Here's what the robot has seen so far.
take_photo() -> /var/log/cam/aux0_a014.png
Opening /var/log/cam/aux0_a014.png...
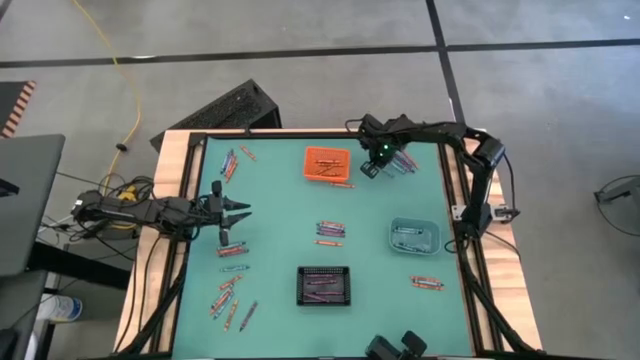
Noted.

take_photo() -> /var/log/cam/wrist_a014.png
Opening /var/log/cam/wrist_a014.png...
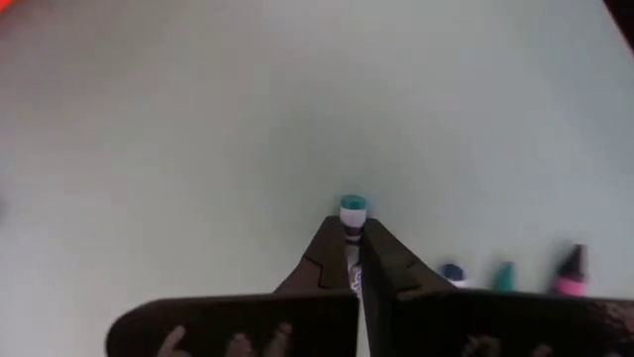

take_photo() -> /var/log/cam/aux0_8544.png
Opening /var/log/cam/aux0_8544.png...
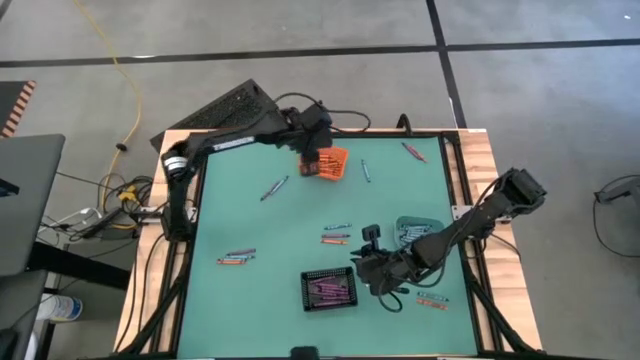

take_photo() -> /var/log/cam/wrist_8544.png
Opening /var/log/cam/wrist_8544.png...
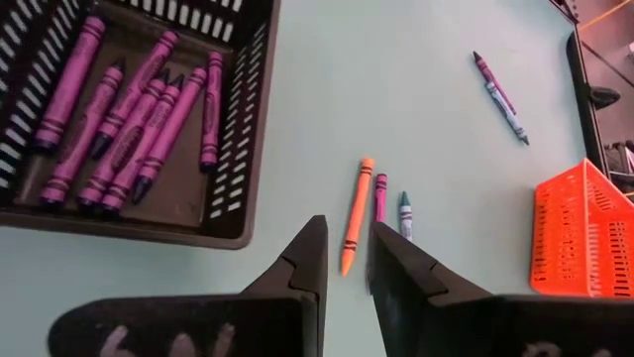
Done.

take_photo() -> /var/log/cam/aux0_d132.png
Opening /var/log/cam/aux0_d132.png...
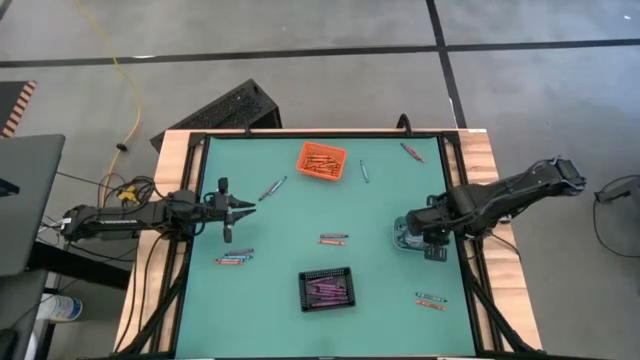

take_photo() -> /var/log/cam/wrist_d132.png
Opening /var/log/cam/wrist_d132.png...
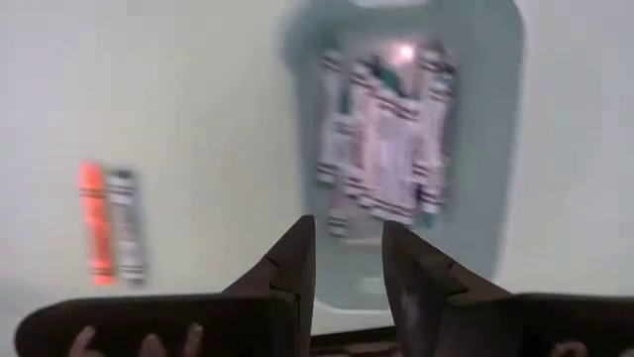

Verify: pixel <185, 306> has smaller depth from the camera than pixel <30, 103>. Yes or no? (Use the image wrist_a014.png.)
Yes
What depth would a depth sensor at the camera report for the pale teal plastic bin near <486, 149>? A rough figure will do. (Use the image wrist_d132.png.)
0.20m
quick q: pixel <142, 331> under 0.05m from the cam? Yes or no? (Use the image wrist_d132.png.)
Yes
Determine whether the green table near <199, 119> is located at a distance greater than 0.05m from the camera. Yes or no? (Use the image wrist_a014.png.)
Yes
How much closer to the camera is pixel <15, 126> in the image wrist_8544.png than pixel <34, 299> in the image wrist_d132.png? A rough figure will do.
0.11m
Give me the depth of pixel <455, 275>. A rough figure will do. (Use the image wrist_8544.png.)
0.07m
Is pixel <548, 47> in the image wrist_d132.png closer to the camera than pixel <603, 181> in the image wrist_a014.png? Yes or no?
No
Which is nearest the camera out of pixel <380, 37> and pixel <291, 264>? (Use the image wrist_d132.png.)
Pixel <291, 264>
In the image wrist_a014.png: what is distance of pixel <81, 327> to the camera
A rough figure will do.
0.10m
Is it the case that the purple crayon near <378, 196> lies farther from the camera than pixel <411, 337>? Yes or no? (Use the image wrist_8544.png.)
Yes
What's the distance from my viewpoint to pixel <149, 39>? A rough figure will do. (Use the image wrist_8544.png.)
0.20m
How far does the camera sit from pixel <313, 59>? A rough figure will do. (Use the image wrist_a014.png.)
0.08m
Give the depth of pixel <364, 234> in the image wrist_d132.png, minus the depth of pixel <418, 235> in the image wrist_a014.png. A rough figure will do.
0.12m
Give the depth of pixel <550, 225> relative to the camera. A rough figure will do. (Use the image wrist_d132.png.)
0.22m
